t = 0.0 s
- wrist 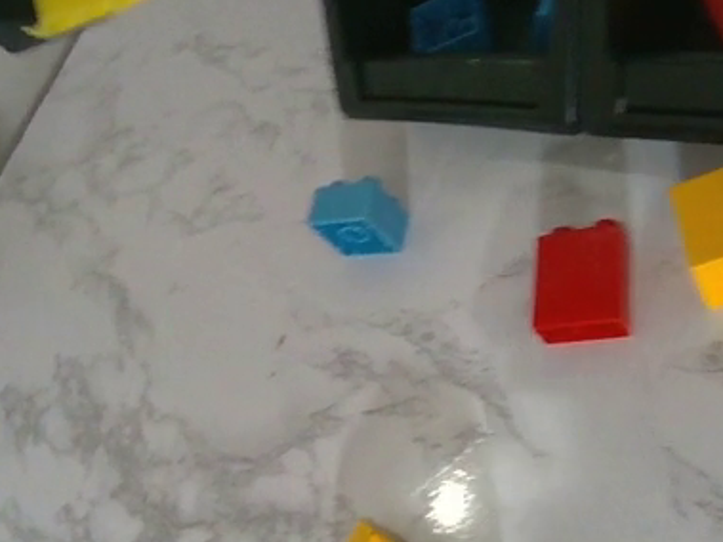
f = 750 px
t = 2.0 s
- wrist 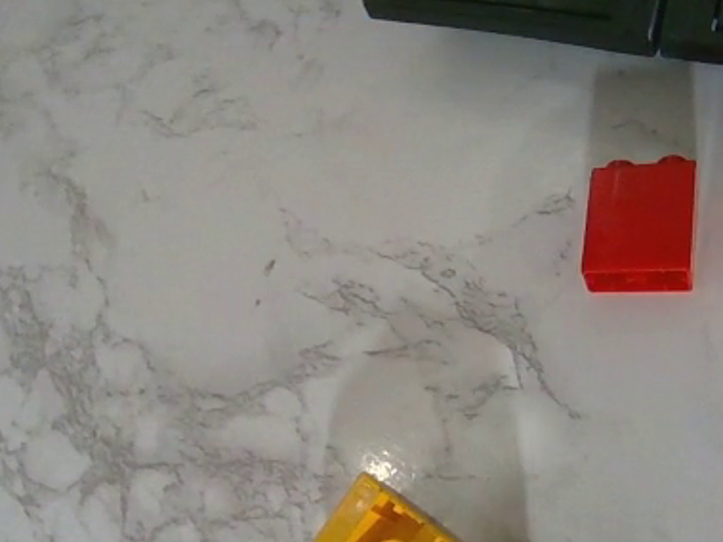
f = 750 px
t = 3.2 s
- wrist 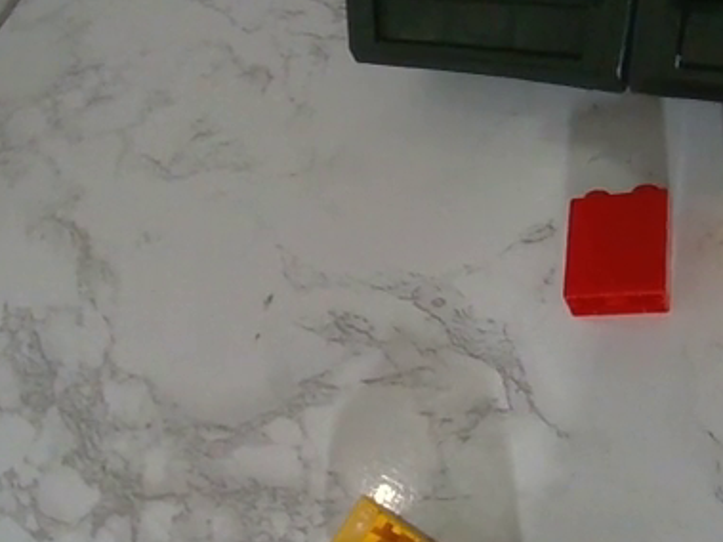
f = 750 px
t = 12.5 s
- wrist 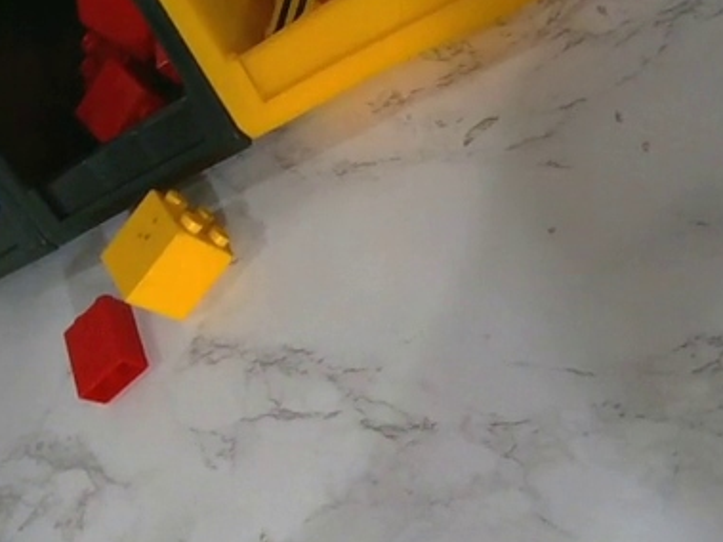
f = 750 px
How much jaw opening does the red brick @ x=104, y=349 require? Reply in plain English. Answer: 1.4 in
